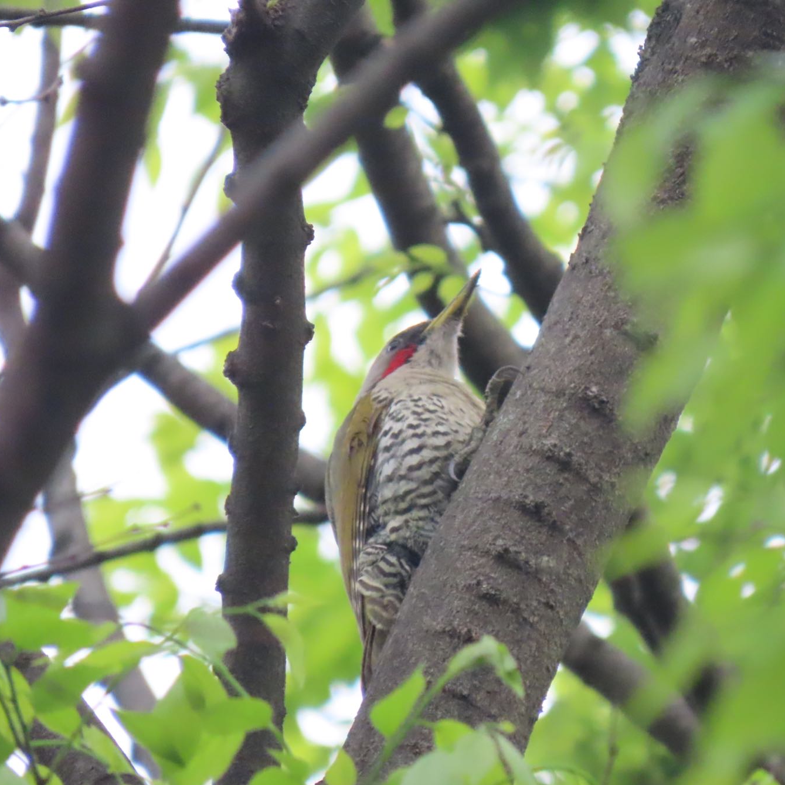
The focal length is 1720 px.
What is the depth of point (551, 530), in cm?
81.0
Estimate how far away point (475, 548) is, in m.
0.809
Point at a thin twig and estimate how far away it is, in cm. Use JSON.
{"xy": [128, 551], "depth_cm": 103.2}
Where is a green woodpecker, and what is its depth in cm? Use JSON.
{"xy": [398, 467], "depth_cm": 117.7}
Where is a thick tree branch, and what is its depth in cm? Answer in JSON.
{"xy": [416, 208], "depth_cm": 117.9}
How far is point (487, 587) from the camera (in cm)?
80.0
